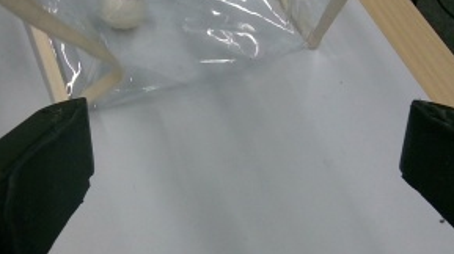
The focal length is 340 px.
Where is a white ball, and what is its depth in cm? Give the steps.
Pixel: (121, 5)
Opposite edges: (101, 7), (145, 7)
Span in pixels = 145 − 101 = 44 px
Real span ≈ 4.1 cm
Distance from the camera = focal length × real span ÷ span in pixels = 340 × 4.1 ÷ 44 = 31.7 cm
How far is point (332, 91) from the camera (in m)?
0.325
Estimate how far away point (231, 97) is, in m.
0.303
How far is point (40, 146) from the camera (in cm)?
6.7
